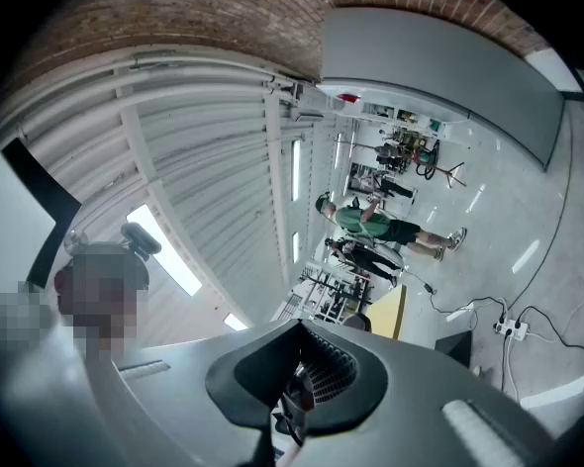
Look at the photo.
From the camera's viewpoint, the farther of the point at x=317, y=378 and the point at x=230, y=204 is the point at x=230, y=204.
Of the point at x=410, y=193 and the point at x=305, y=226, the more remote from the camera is the point at x=305, y=226.
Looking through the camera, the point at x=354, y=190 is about 414 centimeters away.
